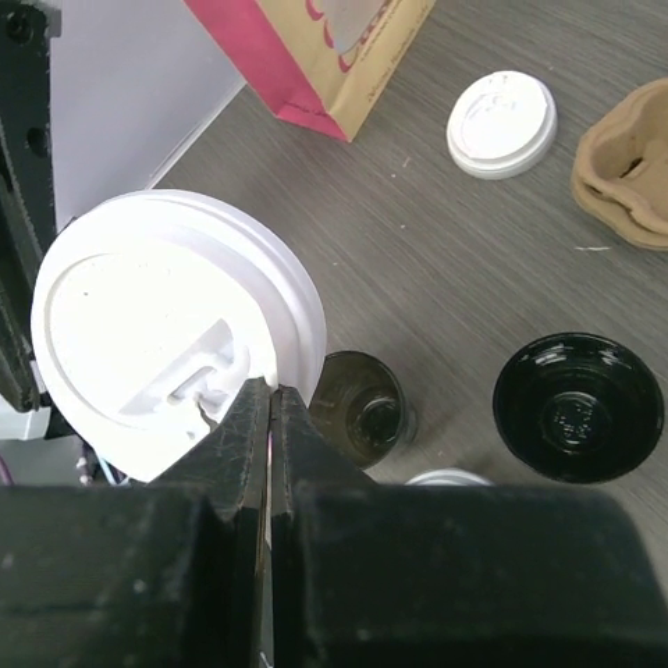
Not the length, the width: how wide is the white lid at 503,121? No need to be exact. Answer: 86 mm
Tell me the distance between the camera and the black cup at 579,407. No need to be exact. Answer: 393 mm
